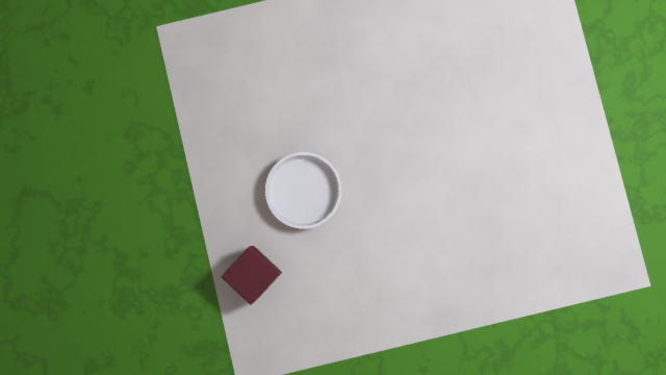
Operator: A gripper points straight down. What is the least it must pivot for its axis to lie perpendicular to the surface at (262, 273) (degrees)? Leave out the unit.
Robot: 0
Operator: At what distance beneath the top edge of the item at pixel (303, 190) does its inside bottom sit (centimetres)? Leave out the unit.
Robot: 1
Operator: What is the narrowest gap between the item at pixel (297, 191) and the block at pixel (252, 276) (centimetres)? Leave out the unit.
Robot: 3
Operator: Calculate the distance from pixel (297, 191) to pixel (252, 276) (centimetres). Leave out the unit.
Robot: 8
